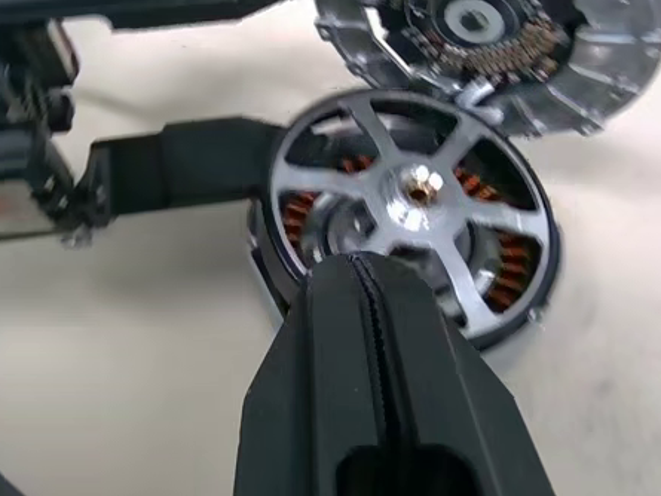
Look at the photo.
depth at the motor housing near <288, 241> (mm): 162
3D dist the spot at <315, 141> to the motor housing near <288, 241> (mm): 34
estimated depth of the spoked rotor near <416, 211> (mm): 172
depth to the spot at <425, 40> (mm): 172
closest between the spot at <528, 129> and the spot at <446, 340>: spot at <446, 340>
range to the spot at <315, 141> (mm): 176
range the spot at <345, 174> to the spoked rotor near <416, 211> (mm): 23
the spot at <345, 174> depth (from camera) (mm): 174
